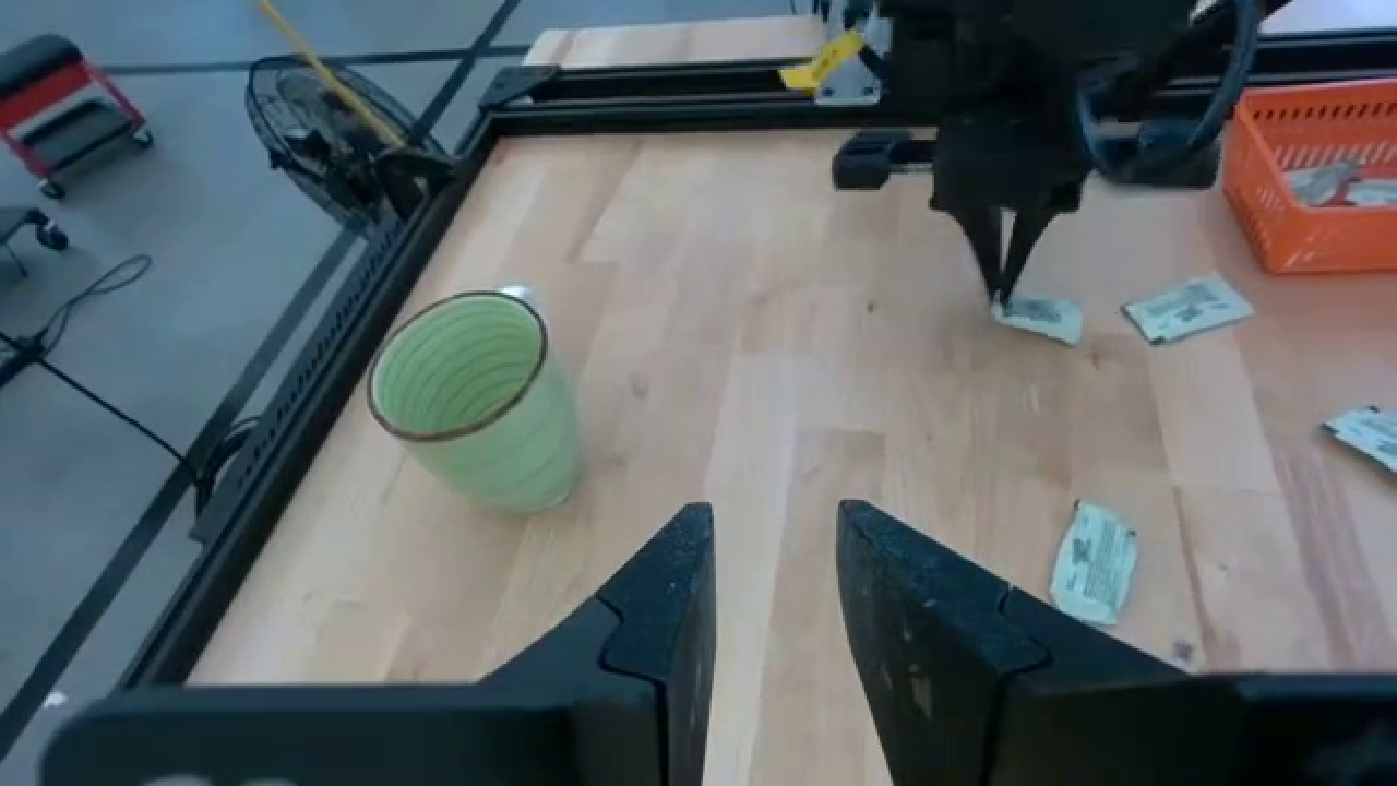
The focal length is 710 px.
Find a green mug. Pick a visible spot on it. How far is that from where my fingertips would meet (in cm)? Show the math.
Where the fingertips would meet: pixel (769, 524), depth ≈ 11.0 cm
Green mug: pixel (428, 385), depth ≈ 36.1 cm
Forward = object depth - fingertip depth = 36.1 - 11.0 = 25.1 cm
Right of the fingertips ≈ -15.1 cm
Down from the fingertips ≈ -2.7 cm
Distance = sqrt(forward^2 + right^2 + down^2) = sqrt(25.1^2 + (-15.1)^2 + (-2.7)^2) = 29.4 cm
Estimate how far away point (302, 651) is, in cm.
36.8
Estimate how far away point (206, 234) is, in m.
2.20
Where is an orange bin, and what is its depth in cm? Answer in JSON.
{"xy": [1326, 123], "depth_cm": 43.1}
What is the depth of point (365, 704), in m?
0.04
